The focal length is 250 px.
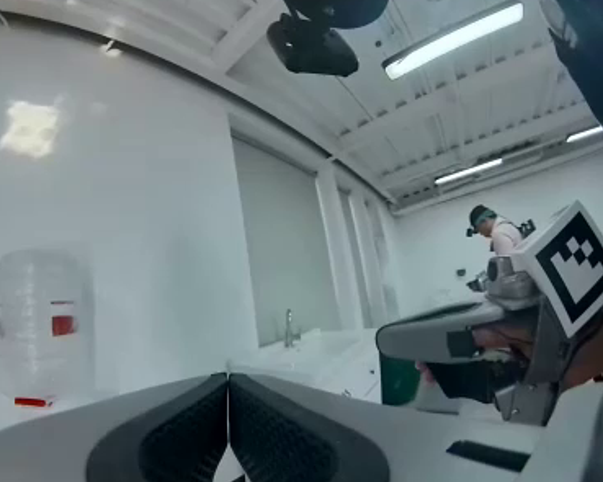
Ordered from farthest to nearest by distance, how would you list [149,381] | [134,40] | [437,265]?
[437,265] > [134,40] > [149,381]

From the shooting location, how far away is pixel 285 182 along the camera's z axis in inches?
103.16

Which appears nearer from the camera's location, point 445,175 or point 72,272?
point 72,272

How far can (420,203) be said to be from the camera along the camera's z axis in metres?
5.659

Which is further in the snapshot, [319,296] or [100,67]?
[319,296]

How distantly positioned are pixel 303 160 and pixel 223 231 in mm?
1858

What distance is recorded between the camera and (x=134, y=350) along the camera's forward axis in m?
0.819

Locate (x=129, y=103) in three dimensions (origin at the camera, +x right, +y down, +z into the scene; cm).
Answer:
(-92.4, -82.8, 109.4)

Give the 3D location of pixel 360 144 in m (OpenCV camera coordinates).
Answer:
(0.774, -1.208, 3.151)

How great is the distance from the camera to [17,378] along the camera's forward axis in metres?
0.308

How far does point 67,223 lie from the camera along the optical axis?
707mm

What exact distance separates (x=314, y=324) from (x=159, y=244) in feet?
5.776

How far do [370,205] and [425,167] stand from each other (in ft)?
4.031

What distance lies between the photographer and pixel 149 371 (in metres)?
0.845

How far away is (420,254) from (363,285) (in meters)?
2.473

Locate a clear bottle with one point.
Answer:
(43, 325)

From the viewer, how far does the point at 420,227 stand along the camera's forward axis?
18.700ft

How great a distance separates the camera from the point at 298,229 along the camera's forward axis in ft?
8.451
